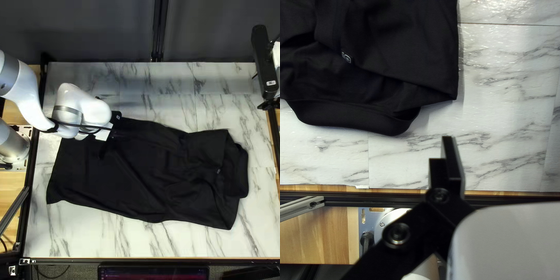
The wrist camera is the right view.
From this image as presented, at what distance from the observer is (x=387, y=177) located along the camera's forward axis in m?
0.479

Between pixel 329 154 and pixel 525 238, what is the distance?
43.6 centimetres

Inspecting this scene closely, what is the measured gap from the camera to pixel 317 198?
0.465m

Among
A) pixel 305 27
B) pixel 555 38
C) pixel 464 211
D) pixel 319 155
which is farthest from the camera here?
pixel 319 155

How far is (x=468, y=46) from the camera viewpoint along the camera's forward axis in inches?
16.60

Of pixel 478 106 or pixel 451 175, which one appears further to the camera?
pixel 478 106

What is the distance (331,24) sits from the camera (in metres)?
0.372

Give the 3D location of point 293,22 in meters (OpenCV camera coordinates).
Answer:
(-0.177, -0.164, 0.381)

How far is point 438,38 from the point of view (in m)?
0.398

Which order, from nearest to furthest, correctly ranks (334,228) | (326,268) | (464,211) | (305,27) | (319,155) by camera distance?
(464,211) < (305,27) < (319,155) < (334,228) < (326,268)

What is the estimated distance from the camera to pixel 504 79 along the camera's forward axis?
43.7cm

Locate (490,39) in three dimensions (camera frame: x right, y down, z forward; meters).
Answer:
(0.107, -0.154, 0.420)

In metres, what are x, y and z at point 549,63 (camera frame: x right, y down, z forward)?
(0.204, -0.120, 0.432)

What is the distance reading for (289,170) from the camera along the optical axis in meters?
0.470

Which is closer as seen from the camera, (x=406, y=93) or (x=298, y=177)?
(x=406, y=93)

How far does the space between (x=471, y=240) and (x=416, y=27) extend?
377mm

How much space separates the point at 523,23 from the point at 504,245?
1.393ft

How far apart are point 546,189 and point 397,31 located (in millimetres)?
370

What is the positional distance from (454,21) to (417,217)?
0.363 meters

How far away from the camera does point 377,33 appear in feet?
1.269

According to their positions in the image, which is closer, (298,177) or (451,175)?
(451,175)

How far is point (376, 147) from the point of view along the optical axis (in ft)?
1.520
